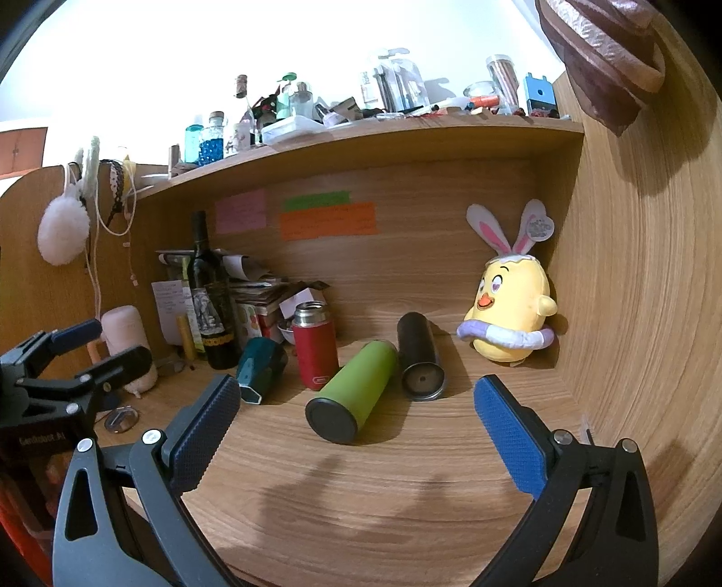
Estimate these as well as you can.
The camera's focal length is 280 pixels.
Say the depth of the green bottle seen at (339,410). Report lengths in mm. 278
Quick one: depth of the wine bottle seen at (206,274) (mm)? 440
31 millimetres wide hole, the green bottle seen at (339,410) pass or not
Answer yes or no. No
